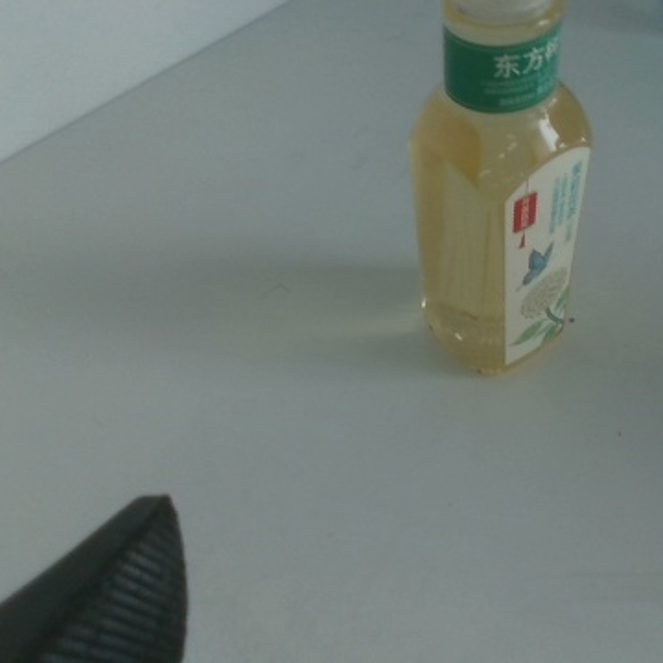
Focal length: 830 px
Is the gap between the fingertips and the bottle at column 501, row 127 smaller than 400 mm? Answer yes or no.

Yes

